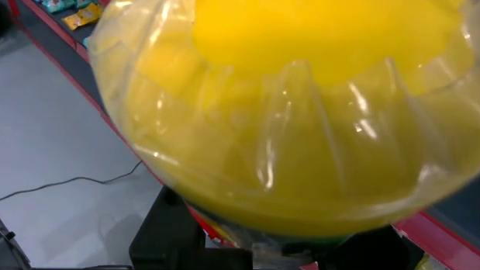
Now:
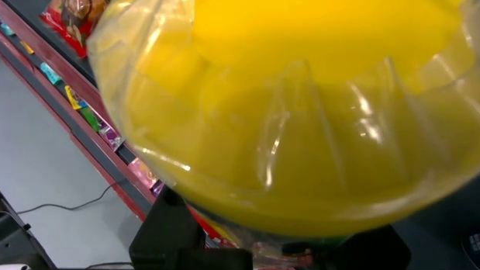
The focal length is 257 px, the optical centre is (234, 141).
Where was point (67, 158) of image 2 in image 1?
[97, 135]
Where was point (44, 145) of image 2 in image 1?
[75, 122]
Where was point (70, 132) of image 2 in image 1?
[100, 110]
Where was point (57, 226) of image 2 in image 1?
[91, 197]
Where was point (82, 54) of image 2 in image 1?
hidden
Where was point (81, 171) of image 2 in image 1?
[111, 148]
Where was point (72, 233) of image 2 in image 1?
[105, 204]
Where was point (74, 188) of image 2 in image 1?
[105, 163]
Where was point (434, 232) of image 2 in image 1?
out of view
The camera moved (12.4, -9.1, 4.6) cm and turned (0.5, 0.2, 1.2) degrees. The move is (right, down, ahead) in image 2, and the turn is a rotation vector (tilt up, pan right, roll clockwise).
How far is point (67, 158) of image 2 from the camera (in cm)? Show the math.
Same point in image 1: (97, 135)
Lens distortion: small
Without the rotation = (97, 135) rotated by (-0.5, -0.2, -1.2) degrees = (96, 140)
Disparity in x = 96 - 67 = 29 px
Pixels from centre = 96 - 234 = -138 px
Depth = (focal length · move right - pixels from centre · move ahead) / disparity = (257 · 12.4 - (-138) · 4.6) / 29 = (3186.8 - (-634.8)) / 29 = 3821.6 / 29 = 131.8 cm
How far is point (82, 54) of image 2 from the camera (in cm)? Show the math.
Same point in image 1: hidden, so can't triangulate
Depth by eye ≈ 43.3 cm
